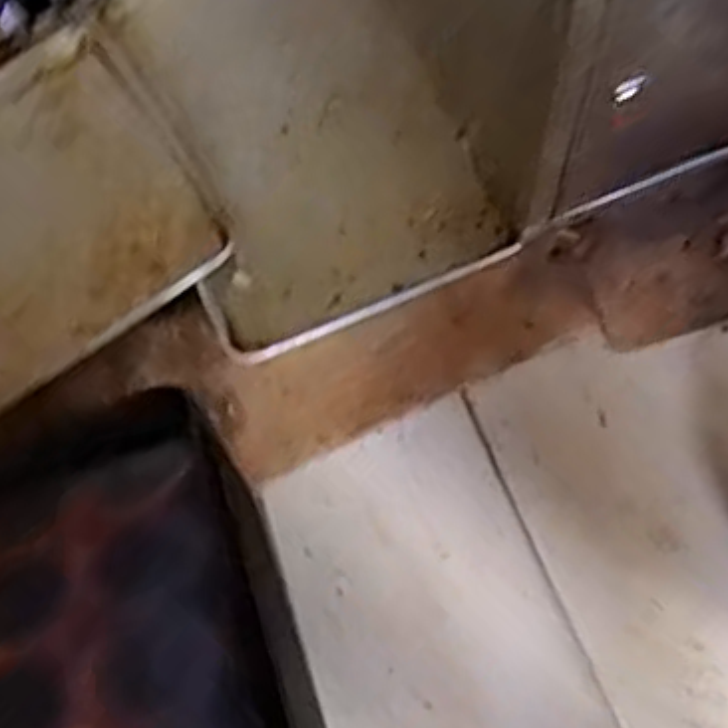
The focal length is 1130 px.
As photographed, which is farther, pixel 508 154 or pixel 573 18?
pixel 508 154

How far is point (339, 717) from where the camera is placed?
127.4 cm

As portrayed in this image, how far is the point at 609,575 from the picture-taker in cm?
132.2

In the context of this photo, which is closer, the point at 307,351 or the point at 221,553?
the point at 221,553

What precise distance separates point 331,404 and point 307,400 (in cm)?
3.0

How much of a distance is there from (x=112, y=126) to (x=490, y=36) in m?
0.488

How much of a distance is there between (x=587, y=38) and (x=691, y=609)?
0.655 meters

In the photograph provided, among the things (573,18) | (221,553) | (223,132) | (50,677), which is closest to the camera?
(50,677)

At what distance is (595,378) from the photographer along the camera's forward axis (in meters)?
1.373

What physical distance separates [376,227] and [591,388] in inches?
13.06

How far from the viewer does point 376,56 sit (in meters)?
1.498

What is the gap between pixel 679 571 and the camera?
4.299 feet

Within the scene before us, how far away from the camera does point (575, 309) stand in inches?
55.24

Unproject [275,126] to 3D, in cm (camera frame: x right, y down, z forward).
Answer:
(-12.3, -32.6, 153.6)

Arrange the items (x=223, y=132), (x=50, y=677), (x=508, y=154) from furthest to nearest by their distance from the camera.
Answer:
(x=223, y=132), (x=508, y=154), (x=50, y=677)

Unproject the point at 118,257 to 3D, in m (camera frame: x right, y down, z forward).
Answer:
(-0.315, -0.137, 1.416)

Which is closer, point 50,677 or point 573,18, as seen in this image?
point 50,677

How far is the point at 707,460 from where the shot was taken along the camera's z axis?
1339mm

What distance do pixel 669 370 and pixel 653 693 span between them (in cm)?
36.7

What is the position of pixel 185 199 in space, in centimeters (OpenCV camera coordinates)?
(-22.7, -20.9, 141.4)

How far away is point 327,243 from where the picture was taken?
4.738 feet

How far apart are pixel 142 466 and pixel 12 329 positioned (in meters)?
0.638

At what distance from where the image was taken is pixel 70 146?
56.87 inches
